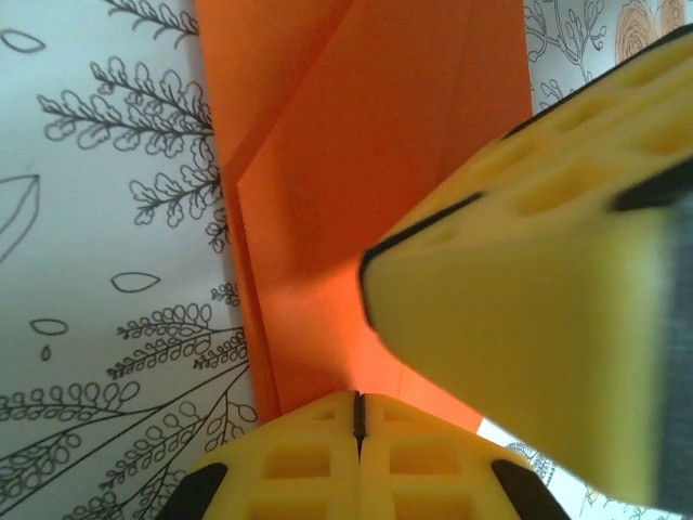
- How far from the camera would you say the paper at [357, 195] is?
- about 9.0 cm
- depth from camera for the spot at pixel [187, 223]
- about 7.3 cm
- Taking 10 cm as the threshold, is the spot at pixel [305, 248] beyond it from the camera?
- no
- Calculate the distance from the paper at [357, 195] to the spot at pixel [277, 82].
- about 2.7 cm
- Can you estimate how far the spot at pixel [77, 440] is from the spot at pixel [315, 320]?
- about 4.5 cm
- how far away is the spot at pixel [187, 223] from the spot at pixel [173, 160]
- about 1.1 cm
